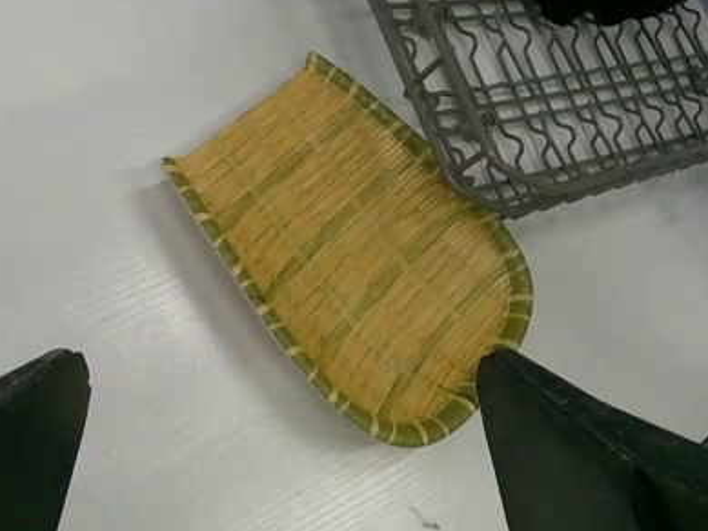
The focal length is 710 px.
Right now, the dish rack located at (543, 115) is 0.43 metres from the gripper tips.
